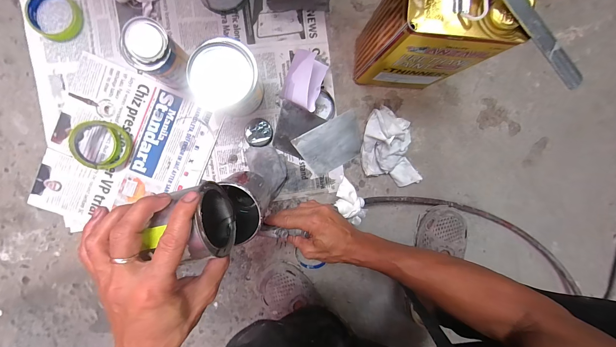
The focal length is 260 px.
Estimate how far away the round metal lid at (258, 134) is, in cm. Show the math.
Edge pixels: (258, 117), (258, 147)
True size ≈ 6.1 cm
Size in the image = 147 - 117 = 30 px
Depth = focal length · true size / size in the image = 260 · 6.1 / 30 = 52.9 cm
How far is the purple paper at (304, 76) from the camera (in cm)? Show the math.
Edge pixels: (313, 52), (296, 104)
True size ≈ 10.7 cm
Size in the image = √((313 - 296)² + (104 - 52)²) = 55 px
Depth = focal length · true size / size in the image = 260 · 10.7 / 55 = 50.6 cm
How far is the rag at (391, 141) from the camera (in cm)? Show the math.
Edge pixels: (374, 109), (418, 182)
True size ≈ 18.0 cm
Size in the image = √((418 - 374)² + (182 - 109)²) = 85 px
Depth = focal length · true size / size in the image = 260 · 18.0 / 85 = 55.1 cm
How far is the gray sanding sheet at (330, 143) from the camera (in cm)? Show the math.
Edge pixels: (302, 159), (360, 129)
True size ≈ 14.0 cm
Size in the image = √((360 - 302)² + (159 - 129)²) = 65 px
Depth = focal length · true size / size in the image = 260 · 14.0 / 65 = 56.0 cm
